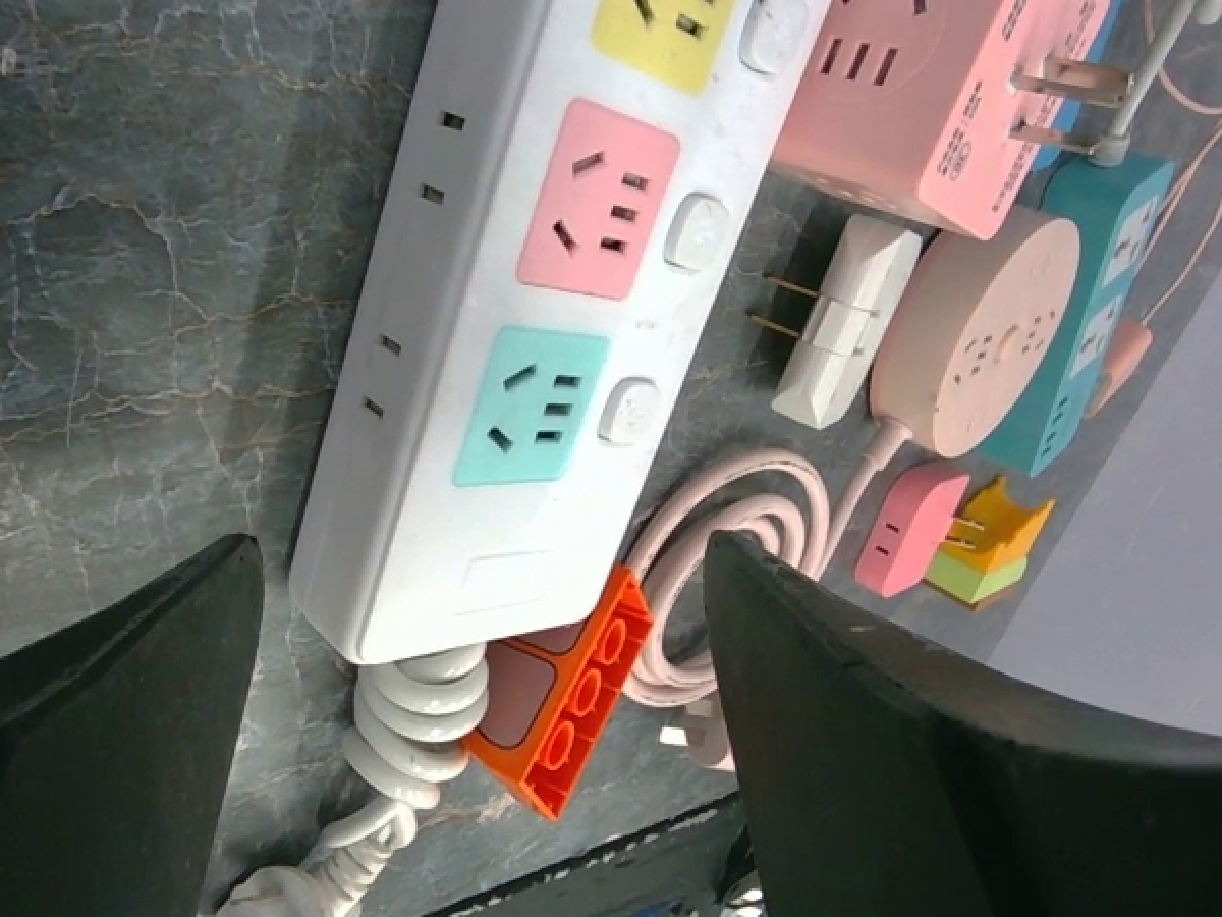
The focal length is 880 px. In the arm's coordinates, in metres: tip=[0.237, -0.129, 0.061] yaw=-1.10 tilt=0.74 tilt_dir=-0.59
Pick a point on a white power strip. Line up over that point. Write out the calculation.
White power strip: at (618, 58)
Spot straight below the gripper: (391, 479)
Offset right in the picture ≈ 0.048 m
Offset up in the picture ≈ 0.071 m
Picture right, in the arm's axes = (cos(yaw), sin(yaw)) = (cos(-1.10), sin(-1.10)) = (0.454, -0.891)
Picture up, in the arm's axes = (-sin(yaw), cos(yaw)) = (0.891, 0.454)
Move = offset right × picture right + offset up × picture up = 0.048 × (0.454, -0.891) + 0.071 × (0.891, 0.454) = (0.085, -0.011) m
New position = tip + move = (0.237, -0.129) + (0.085, -0.011) = (0.322, -0.140) m
Distance to move = √(0.085² + (-0.011)²) = 0.086 m
Lined up already (within 0.02 m)? 0.086 ≥ 0.02, so no
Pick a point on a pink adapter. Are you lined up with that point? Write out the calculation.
Pink adapter: at (941, 78)
Spot straight below the gripper: (391, 479)
Offset right in the picture ≈ 0.112 m
Offset up in the picture ≈ 0.064 m
Picture right, in the arm's axes = (cos(yaw), sin(yaw)) = (cos(-1.10), sin(-1.10)) = (0.454, -0.891)
Picture up, in the arm's axes = (-sin(yaw), cos(yaw)) = (0.891, 0.454)
Move = offset right × picture right + offset up × picture up = 0.112 × (0.454, -0.891) + 0.064 × (0.891, 0.454) = (0.108, -0.071) m
New position = tip + move = (0.237, -0.129) + (0.108, -0.071) = (0.345, -0.200) m
Distance to move = √(0.108² + (-0.071)²) = 0.129 m
Lined up (within 0.02 m)? 0.129 ≥ 0.02, so no
